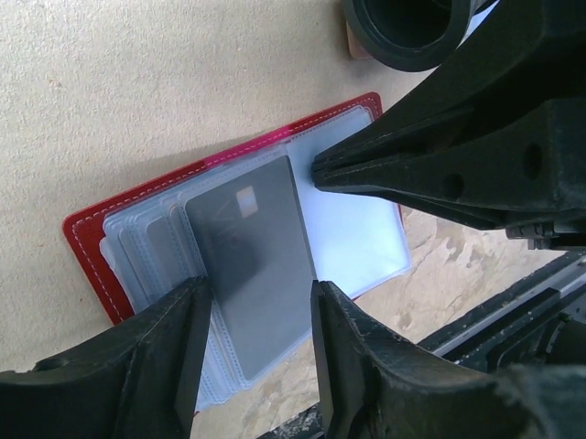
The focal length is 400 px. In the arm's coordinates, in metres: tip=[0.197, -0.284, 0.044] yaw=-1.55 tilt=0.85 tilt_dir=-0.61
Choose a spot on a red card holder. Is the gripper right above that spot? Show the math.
Red card holder: pixel (81, 226)
Where the gripper would land: (238, 273)
Gap right in the image ≈ -0.056 m
Gap up in the image ≈ 0.023 m
Image right, in the arm's axes = (cos(yaw), sin(yaw)) = (cos(-1.55), sin(-1.55)) = (0.021, -1.000)
Image up, in the arm's axes = (-sin(yaw), cos(yaw)) = (1.000, 0.021)
Move = gap right × image right + gap up × image up = -0.056 × (0.021, -1.000) + 0.023 × (1.000, 0.021) = (0.022, 0.056) m
Target = tip + move = (0.197, -0.284) + (0.022, 0.056) = (0.219, -0.228) m
Distance to move = √(0.022² + 0.056²) = 0.060 m
Lined up (within 0.02 m)? 0.060 ≥ 0.02, so no
